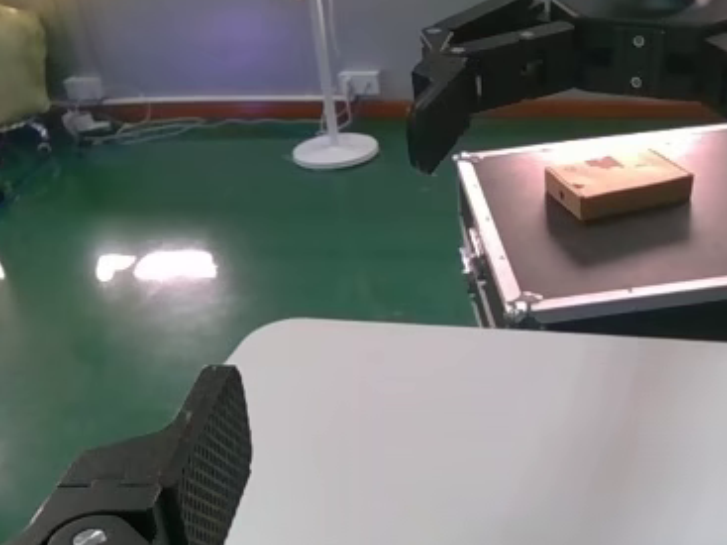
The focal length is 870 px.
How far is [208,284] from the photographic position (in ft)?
9.26

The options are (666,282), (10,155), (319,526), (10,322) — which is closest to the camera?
(319,526)

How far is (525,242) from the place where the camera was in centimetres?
154.9

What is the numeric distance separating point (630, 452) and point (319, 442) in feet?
0.84

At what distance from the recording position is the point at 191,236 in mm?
3106

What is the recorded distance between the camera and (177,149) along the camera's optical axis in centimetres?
383.8

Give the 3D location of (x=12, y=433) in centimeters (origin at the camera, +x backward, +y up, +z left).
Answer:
(-218.4, -39.6, 84.8)

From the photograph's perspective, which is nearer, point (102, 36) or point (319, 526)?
point (319, 526)

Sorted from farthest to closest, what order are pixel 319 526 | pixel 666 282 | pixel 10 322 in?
pixel 10 322
pixel 666 282
pixel 319 526

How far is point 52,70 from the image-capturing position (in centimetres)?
418.7

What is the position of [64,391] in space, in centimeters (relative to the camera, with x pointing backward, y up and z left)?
(-233.1, -31.5, 77.2)

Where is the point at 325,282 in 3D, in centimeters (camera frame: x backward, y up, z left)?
(-280.3, -3.6, 11.3)

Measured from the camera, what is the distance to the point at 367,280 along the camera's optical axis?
281.3 centimetres

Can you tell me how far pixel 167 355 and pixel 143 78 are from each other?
2.06m

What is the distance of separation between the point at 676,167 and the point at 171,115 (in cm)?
297.0

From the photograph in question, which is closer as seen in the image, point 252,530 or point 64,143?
point 252,530

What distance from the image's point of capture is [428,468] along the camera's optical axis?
0.68 m

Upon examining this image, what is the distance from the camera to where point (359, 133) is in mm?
3775

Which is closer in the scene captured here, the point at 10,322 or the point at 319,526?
the point at 319,526

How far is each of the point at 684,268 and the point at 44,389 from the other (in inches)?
66.30

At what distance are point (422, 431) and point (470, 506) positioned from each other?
3.86 inches

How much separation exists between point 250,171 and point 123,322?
3.831ft

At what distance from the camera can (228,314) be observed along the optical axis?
8.711 feet
